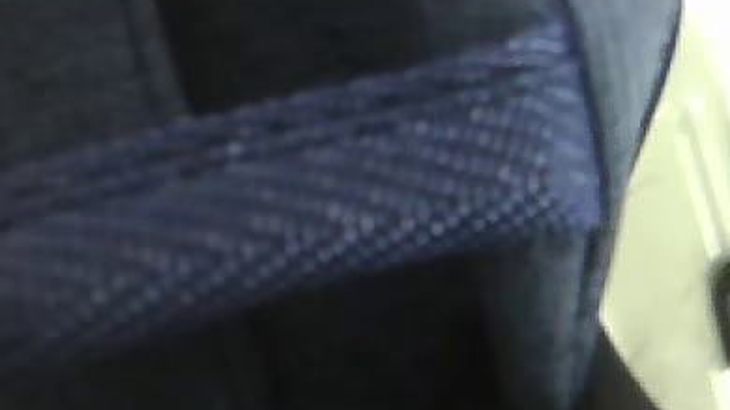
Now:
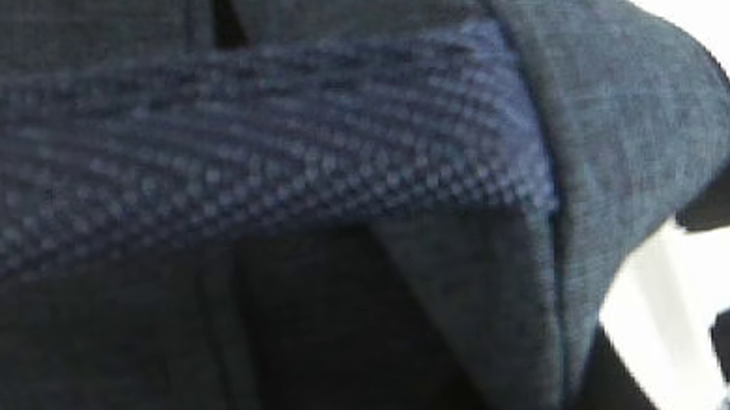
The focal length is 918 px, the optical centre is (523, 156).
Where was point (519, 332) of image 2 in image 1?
moved
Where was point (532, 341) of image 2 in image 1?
moved
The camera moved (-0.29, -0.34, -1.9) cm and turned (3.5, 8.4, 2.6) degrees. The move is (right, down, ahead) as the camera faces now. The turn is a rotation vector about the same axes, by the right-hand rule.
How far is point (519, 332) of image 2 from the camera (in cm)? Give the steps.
Same point in image 1: it moved, so can't triangulate
Estimated depth ≈ 8.9 cm
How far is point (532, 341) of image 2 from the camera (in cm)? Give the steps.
Same point in image 1: it moved, so can't triangulate
Estimated depth ≈ 8.9 cm
